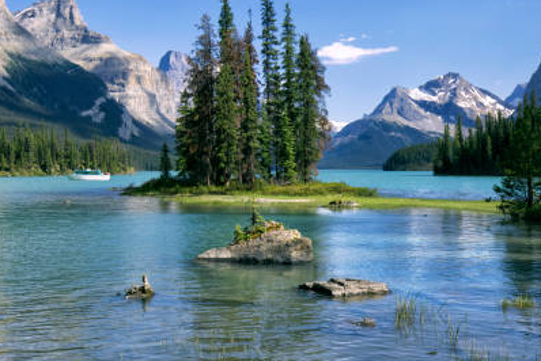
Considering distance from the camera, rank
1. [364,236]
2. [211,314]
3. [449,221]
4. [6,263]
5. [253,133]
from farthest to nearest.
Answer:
1. [253,133]
2. [449,221]
3. [364,236]
4. [6,263]
5. [211,314]

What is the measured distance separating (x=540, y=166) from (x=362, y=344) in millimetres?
43990

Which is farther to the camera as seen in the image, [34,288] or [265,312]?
[34,288]

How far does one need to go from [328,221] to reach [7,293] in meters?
33.2

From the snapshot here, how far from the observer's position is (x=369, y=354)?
13121mm

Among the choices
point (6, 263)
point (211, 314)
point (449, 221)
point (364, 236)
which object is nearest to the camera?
point (211, 314)

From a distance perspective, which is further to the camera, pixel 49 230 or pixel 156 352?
pixel 49 230

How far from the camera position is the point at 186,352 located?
1310 cm

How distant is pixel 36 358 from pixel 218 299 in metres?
7.62

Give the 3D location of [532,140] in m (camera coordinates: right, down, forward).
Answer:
(24.50, -3.75, 50.72)

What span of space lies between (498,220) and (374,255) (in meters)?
25.8

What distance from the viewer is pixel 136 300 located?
1884cm

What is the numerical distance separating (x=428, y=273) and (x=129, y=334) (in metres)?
15.6

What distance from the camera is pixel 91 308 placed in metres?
17.7

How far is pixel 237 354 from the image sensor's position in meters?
12.9

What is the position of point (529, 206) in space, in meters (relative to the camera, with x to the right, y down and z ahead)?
(24.79, 2.55, 51.90)

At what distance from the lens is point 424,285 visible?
22.4 m

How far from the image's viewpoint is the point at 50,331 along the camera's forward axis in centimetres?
1489

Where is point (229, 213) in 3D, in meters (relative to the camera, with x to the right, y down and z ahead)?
(-4.38, 3.51, 55.96)

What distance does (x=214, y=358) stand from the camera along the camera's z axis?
1261cm

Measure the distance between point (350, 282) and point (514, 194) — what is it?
133 ft

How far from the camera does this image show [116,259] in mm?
28200

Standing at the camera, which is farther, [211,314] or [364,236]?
[364,236]
